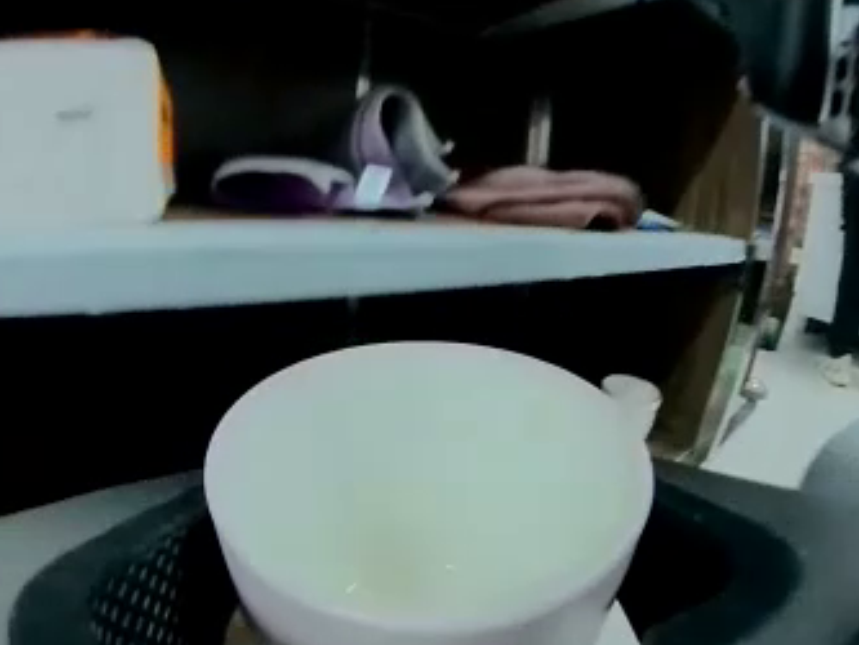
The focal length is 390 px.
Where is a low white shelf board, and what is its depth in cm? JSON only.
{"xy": [238, 259], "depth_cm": 13.7}
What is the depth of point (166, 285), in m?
0.126
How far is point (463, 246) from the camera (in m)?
0.182
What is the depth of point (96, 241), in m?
0.111
